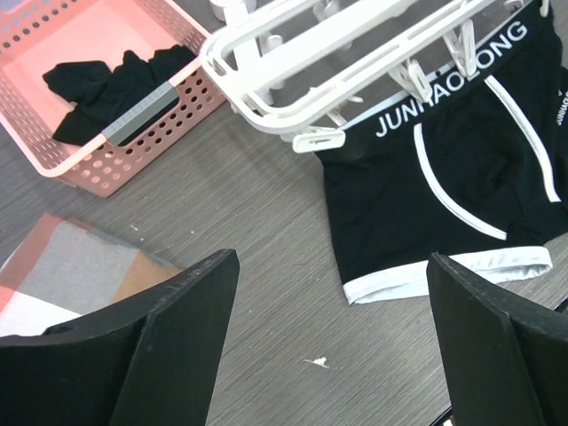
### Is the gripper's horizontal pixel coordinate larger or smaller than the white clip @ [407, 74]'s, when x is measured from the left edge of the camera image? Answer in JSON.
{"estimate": "smaller"}

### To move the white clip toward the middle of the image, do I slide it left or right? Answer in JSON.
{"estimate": "left"}

